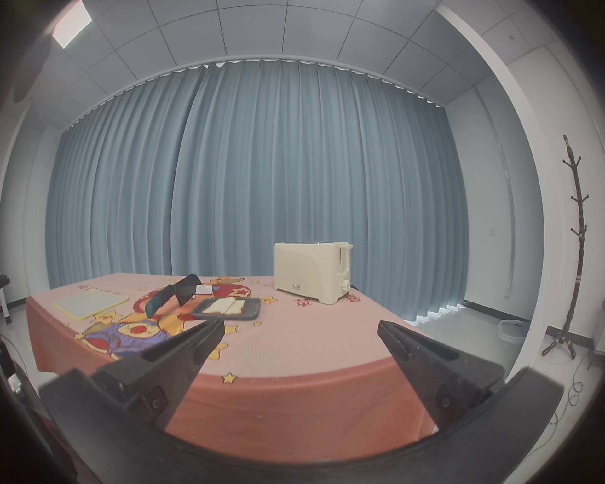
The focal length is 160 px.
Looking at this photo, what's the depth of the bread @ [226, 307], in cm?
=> Approximately 34.5 cm
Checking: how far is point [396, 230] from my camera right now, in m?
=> Approximately 1.350 m
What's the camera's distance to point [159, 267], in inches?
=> Approximately 41.8 in
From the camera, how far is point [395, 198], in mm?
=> Approximately 1339 mm
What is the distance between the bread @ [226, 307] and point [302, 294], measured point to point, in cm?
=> Approximately 20.5 cm
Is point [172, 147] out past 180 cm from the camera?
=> No
